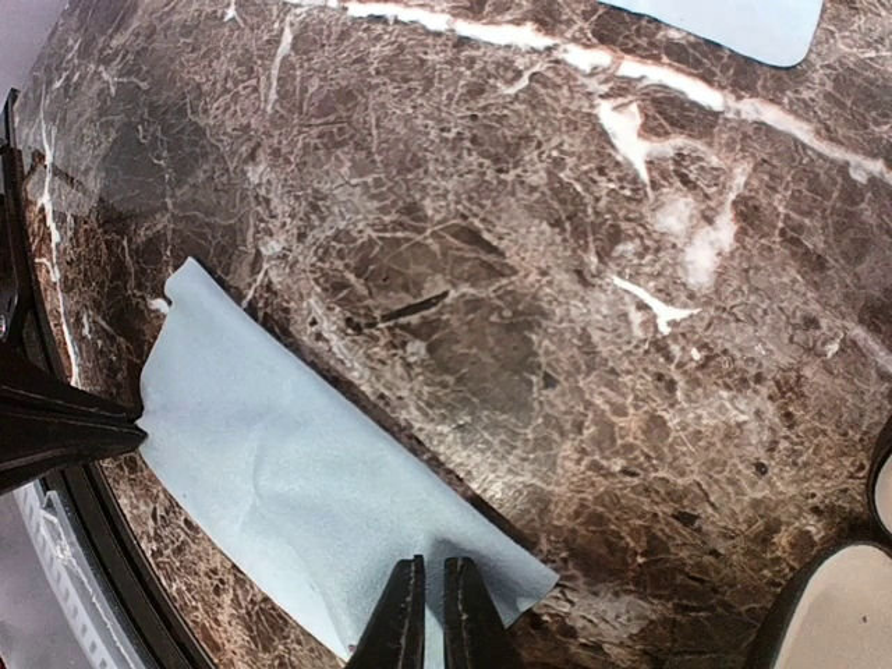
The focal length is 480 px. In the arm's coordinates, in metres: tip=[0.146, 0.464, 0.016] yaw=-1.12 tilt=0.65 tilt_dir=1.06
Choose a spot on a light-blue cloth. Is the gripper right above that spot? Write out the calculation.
Light-blue cloth: at (311, 498)
Spot straight below the gripper: (440, 572)
Offset right in the picture ≈ -0.034 m
Offset up in the picture ≈ 0.013 m
Picture right, in the arm's axes = (cos(yaw), sin(yaw)) = (cos(-1.12), sin(-1.12)) = (0.436, -0.900)
Picture up, in the arm's axes = (-sin(yaw), cos(yaw)) = (0.900, 0.436)
Move = offset right × picture right + offset up × picture up = -0.034 × (0.436, -0.900) + 0.013 × (0.900, 0.436) = (-0.003, 0.036) m
New position = tip + move = (0.146, 0.464) + (-0.003, 0.036) = (0.143, 0.500) m
Distance to move = √((-0.003)² + 0.036²) = 0.036 m
Lined up (within 0.02 m)? 0.036 ≥ 0.02, so no
